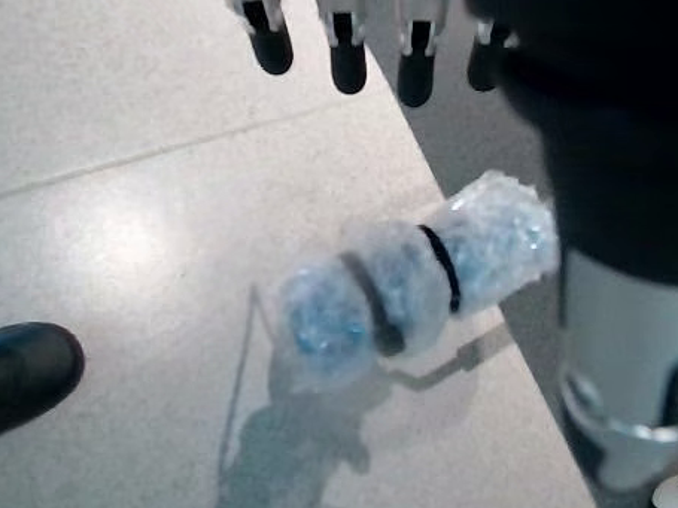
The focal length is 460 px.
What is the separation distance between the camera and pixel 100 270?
1.443 ft

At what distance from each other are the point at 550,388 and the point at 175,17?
58.1 cm

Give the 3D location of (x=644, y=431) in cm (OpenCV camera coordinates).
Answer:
(6.0, 3.5, 8.7)

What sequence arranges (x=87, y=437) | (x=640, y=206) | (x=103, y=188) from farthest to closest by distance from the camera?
(x=103, y=188) → (x=87, y=437) → (x=640, y=206)

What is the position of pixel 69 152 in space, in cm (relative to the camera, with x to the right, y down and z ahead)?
(-24.7, -9.5, 47.0)

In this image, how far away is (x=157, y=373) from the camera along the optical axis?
0.42m

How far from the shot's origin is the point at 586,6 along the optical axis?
0.06m

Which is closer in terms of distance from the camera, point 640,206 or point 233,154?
point 640,206

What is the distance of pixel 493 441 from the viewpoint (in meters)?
0.46

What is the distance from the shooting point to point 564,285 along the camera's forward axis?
0.283 ft

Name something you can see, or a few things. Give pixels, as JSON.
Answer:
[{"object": "handle", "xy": [417, 283]}]

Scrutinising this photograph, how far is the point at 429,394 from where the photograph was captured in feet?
1.51

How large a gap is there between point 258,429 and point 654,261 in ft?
1.31

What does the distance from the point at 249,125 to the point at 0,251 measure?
0.24 metres

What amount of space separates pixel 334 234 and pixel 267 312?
0.10 metres

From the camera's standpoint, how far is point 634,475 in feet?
0.32

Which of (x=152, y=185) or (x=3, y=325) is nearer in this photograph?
(x=3, y=325)

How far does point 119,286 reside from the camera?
438 millimetres
